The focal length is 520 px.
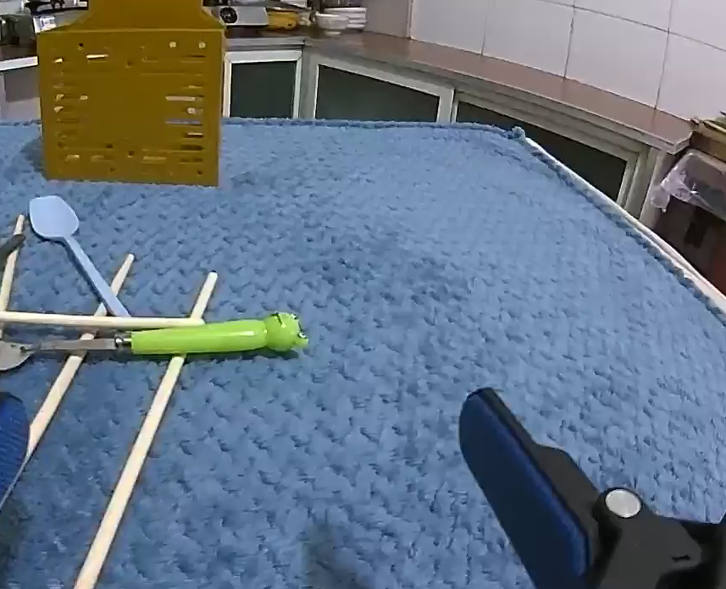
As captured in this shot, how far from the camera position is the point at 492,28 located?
162.2 cm

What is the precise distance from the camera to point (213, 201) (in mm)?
382

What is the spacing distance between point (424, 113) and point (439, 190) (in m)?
0.882

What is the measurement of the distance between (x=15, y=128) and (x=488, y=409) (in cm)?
59.8

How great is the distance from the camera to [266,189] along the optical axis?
16.51 inches

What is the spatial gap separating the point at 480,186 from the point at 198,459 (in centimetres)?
40.0

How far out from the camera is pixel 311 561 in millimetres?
164

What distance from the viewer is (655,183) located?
0.932 meters

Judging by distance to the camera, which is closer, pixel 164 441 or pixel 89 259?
pixel 164 441

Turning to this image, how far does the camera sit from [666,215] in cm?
100.7

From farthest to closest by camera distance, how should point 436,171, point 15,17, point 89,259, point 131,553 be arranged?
1. point 15,17
2. point 436,171
3. point 89,259
4. point 131,553

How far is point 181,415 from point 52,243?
174 mm

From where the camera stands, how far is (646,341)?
313 mm

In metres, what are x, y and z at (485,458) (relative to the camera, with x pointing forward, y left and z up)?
(0.103, -0.026, -0.034)

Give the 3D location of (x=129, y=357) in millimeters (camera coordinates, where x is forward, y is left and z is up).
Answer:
(227, 108, -32)

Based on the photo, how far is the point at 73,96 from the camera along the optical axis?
0.343 m

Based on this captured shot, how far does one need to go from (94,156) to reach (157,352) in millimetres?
241

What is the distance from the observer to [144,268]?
11.50 inches

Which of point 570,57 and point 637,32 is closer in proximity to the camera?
point 637,32

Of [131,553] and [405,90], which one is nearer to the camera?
[131,553]

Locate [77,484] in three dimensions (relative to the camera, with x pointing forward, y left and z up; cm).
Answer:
(16.5, 10.2, -7.5)

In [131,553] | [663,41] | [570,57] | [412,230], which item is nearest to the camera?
[131,553]

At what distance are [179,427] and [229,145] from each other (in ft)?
1.216
